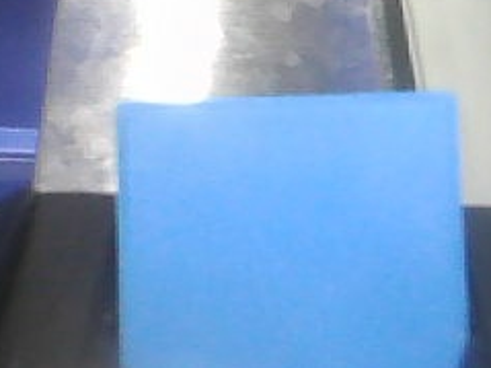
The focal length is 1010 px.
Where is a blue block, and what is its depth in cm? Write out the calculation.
Pixel: (292, 243)
Opposite edges: (120, 280), (463, 268)
Apparent size = sqrt((463 - 120)^2 + (280 - 268)^2) = 343 px
Physical size ≈ 3.4 cm
Distance from the camera = focal length * physical size / apparent size = 1010 * 3.4 / 343 = 10.0 cm
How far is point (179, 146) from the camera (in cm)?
10.0
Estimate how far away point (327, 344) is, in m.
0.100
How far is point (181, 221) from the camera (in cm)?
9.9
